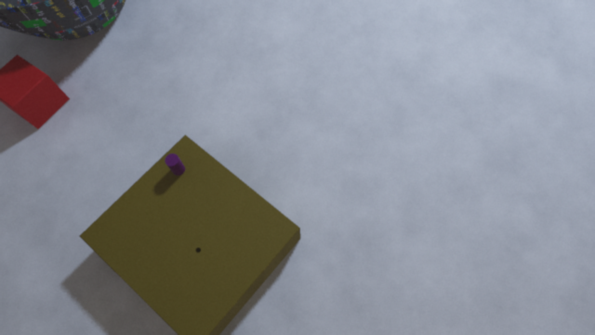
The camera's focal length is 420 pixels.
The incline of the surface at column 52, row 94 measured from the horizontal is 90 degrees.
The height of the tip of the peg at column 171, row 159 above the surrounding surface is 2.2 cm.
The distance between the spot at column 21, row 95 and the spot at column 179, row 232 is 21.8 cm.
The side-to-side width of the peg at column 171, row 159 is 1.2 cm.
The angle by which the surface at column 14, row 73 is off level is 0 degrees.
